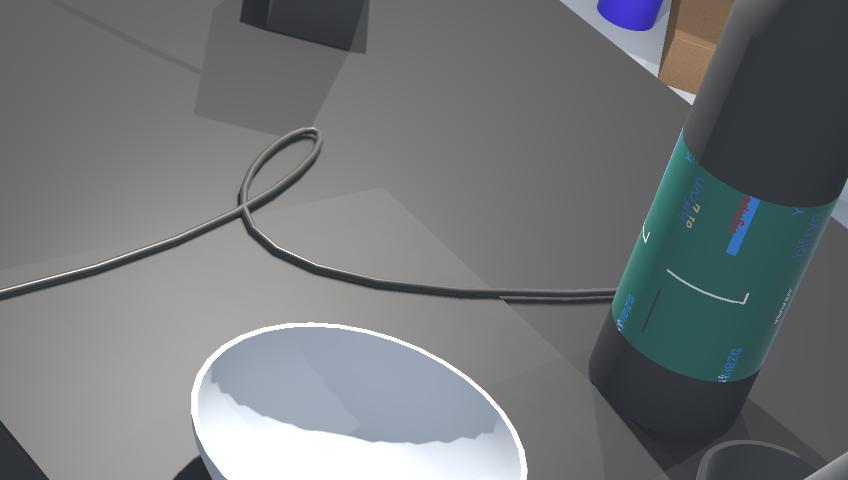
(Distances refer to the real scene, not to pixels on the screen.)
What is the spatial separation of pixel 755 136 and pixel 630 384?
0.168 meters

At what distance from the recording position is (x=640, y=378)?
4.103 ft

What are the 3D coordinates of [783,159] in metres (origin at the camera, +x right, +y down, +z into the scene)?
(0.179, -0.040, 1.164)

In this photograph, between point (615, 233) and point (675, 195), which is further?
point (615, 233)

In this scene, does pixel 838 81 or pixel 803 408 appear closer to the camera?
pixel 838 81

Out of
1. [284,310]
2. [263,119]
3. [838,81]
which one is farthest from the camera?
[263,119]

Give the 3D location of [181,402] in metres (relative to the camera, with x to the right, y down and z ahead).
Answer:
(-0.121, 0.081, 1.168)

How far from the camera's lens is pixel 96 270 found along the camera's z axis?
1233 millimetres

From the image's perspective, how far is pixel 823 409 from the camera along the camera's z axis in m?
1.327

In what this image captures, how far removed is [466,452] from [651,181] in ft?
1.205

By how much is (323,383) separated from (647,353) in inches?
7.08

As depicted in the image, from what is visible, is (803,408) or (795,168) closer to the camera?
(795,168)

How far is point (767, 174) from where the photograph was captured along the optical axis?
1170mm

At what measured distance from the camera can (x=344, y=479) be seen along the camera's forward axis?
1.148m

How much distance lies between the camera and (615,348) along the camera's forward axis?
4.136 ft

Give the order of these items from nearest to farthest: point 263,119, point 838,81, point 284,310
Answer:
point 838,81 < point 284,310 < point 263,119

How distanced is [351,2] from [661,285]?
1.177 ft

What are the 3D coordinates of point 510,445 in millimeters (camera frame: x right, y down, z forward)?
(42, 101, 1148)

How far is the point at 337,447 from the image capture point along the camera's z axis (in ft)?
3.829

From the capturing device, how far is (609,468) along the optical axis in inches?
48.13

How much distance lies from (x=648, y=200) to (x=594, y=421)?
0.246 metres

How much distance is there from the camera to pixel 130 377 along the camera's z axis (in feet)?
3.848

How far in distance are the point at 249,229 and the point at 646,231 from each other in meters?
0.225
